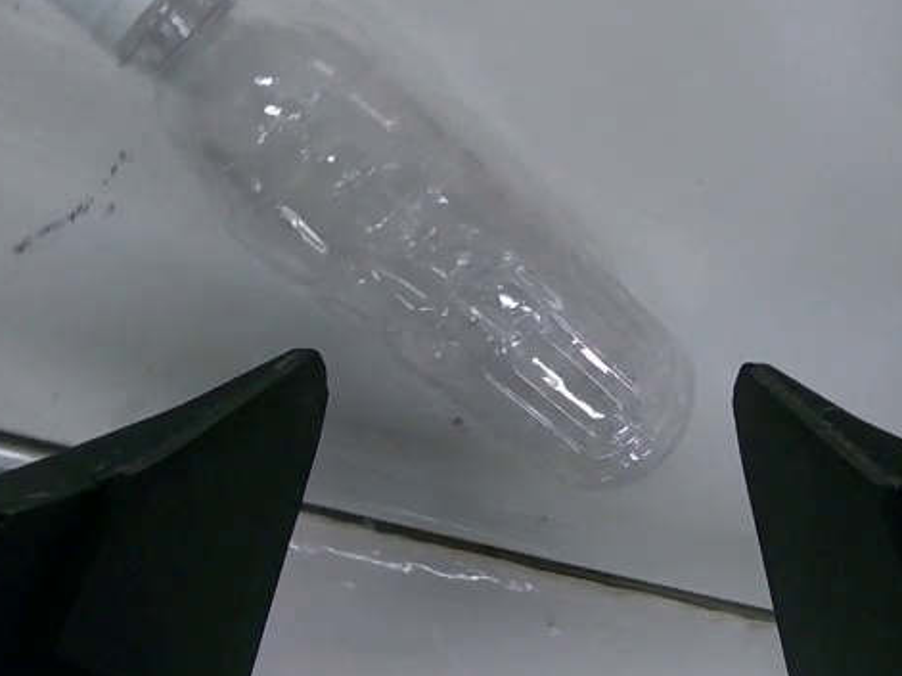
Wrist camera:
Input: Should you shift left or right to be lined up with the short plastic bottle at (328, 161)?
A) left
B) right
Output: A
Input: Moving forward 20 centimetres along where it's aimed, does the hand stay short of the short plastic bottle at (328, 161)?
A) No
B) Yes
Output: A
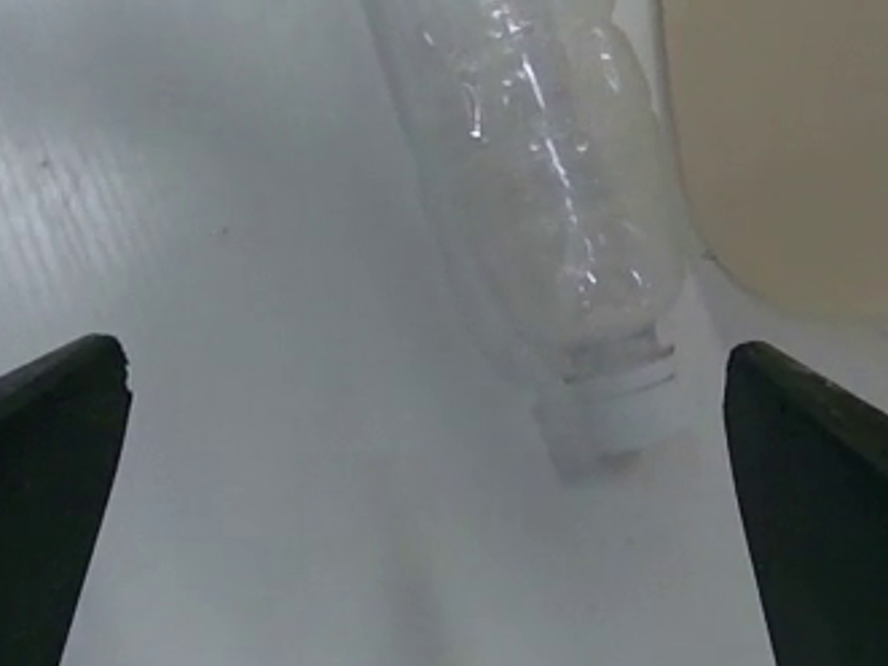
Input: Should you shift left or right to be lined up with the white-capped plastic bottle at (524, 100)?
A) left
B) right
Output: B
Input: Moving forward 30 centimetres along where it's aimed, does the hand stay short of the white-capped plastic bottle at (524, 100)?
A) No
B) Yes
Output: A
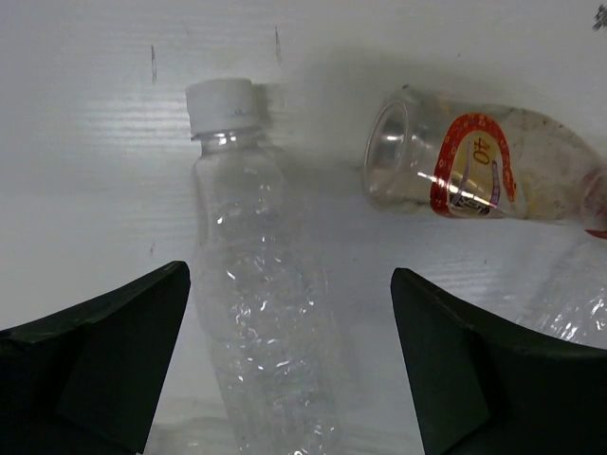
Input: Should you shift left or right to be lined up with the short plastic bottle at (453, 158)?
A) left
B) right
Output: B
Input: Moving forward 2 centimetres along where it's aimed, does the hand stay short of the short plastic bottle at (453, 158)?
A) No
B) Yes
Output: B
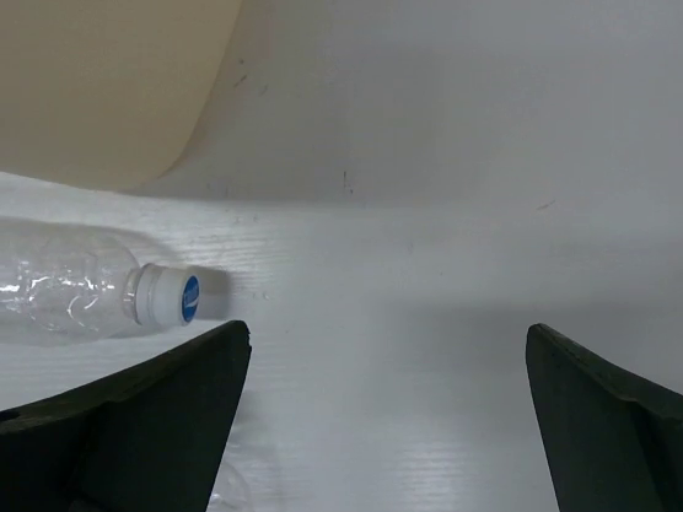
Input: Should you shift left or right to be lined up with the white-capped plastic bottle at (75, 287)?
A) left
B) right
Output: A
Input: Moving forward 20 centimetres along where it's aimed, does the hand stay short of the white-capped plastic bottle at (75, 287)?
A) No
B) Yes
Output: A
